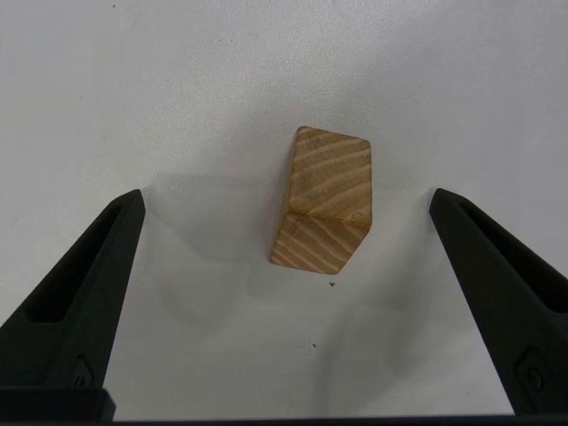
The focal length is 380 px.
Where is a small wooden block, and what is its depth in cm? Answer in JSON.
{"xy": [326, 219], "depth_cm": 10.9}
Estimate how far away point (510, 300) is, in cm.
8.4
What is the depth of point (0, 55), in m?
0.123
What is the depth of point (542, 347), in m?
0.075
